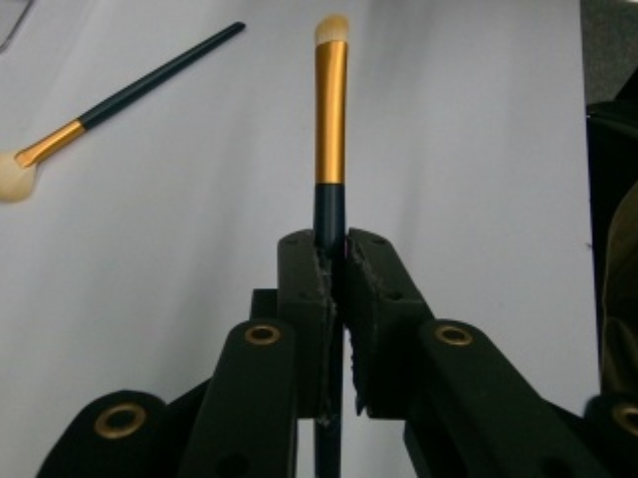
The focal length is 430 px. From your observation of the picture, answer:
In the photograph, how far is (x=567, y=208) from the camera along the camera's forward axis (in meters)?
0.23

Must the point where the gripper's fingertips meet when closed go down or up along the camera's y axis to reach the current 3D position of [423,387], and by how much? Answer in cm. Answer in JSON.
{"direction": "down", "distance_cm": 1.8}

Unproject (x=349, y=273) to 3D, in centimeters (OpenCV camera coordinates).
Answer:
(0.6, 0.7, 9.3)

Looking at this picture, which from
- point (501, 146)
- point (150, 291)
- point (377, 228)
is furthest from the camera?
point (501, 146)

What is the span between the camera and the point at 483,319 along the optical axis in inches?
8.00

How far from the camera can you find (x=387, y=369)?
7.8 centimetres

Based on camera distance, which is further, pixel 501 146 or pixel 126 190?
pixel 501 146

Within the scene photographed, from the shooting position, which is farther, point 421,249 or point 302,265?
point 421,249

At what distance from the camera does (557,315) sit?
0.21 m

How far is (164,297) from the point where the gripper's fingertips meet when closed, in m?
0.11

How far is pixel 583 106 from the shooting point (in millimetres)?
252

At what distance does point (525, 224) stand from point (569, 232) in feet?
0.07

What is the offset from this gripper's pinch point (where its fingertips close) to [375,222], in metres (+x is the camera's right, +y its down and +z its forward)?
(0.024, -0.015, 0.102)

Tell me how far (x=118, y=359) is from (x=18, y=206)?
93 millimetres

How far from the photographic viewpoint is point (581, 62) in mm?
263

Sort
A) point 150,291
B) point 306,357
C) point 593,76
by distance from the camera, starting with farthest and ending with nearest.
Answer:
point 593,76 → point 150,291 → point 306,357

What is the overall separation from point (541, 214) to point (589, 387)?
8.3cm

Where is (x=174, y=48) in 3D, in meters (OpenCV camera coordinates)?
(-0.083, -0.109, 0.241)

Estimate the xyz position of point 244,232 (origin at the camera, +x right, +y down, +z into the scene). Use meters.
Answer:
(-0.036, -0.003, 0.207)

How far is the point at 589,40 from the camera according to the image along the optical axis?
1.20m

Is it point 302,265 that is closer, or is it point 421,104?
point 302,265

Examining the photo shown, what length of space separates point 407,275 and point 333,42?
0.05 metres

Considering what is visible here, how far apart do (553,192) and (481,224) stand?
45 millimetres

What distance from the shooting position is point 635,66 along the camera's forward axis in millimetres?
1177

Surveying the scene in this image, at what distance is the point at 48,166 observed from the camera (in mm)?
210

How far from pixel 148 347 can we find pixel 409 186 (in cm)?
14.7

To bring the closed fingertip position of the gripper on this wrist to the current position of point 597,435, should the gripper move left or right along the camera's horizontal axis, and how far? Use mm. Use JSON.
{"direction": "right", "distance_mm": 32}
